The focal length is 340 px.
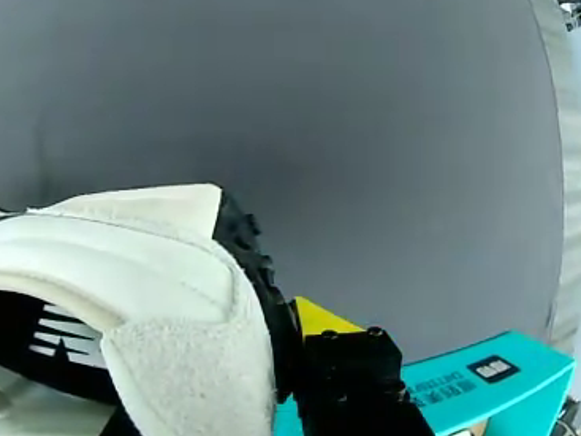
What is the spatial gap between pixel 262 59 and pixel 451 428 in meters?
0.42

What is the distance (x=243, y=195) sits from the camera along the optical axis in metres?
0.34

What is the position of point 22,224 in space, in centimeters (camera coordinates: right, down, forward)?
(-6.9, 0.4, 6.7)

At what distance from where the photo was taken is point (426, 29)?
0.36 meters

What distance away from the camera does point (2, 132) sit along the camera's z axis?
28.2 centimetres

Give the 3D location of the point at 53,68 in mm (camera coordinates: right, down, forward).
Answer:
(-276, -164, 287)

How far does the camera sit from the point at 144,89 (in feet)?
1.02

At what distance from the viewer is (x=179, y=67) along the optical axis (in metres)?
0.31

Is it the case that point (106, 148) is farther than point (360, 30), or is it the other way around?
point (360, 30)

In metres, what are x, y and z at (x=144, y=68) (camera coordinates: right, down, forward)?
(-0.156, -0.156, 0.307)

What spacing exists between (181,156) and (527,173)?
46.6 cm

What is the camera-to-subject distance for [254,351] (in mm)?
74

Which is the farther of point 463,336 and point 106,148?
point 463,336

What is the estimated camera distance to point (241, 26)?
1.050 ft

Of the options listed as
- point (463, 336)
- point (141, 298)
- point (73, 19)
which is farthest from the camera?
point (463, 336)

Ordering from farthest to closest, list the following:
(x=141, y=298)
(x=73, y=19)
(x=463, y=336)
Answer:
(x=463, y=336) > (x=73, y=19) > (x=141, y=298)

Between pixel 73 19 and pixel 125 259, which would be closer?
pixel 125 259

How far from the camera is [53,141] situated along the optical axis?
296 mm

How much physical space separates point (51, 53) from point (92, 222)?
36.5cm

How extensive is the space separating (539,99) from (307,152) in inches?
15.70

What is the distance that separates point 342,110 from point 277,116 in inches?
2.83

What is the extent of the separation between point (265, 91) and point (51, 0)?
31.3 centimetres

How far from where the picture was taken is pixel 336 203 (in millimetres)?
351
